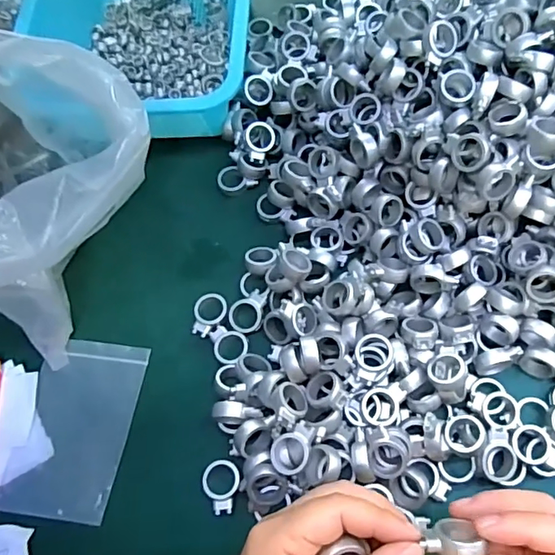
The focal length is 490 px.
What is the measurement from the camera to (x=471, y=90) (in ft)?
1.126

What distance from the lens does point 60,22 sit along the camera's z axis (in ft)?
1.627

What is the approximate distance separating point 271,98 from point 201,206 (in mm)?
113

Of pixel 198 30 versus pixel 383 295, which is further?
pixel 198 30

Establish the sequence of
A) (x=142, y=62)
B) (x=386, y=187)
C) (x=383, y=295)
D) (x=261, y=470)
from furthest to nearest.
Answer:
(x=142, y=62)
(x=386, y=187)
(x=383, y=295)
(x=261, y=470)

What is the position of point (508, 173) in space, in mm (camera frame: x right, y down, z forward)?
(160, -72, 325)

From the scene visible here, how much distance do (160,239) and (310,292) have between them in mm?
143

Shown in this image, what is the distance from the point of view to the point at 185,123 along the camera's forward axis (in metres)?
0.437

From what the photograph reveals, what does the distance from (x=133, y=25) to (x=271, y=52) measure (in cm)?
15.4

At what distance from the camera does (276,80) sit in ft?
1.431

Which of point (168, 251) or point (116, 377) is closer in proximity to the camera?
point (116, 377)

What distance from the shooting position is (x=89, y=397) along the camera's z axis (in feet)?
1.261

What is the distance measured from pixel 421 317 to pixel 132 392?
0.732 ft

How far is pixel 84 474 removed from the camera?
1.181 ft

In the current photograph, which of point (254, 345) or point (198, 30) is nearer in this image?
point (254, 345)

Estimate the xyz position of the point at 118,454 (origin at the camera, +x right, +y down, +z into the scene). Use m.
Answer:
(-0.112, 0.128, 0.364)

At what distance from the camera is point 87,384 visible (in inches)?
15.30

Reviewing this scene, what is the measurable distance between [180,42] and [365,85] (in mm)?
206

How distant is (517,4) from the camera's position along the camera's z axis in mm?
343

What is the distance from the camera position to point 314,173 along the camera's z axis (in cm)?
39.9

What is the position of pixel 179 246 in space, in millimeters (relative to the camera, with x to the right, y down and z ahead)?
(-80, -25, 428)

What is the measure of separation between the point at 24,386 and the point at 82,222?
16.1 centimetres

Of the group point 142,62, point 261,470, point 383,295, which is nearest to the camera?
point 261,470
